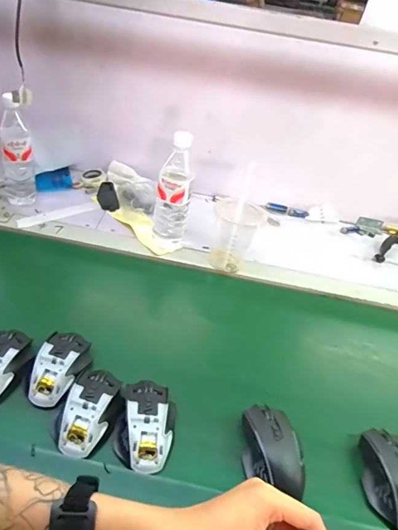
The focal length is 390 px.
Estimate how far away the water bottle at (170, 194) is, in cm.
76.0
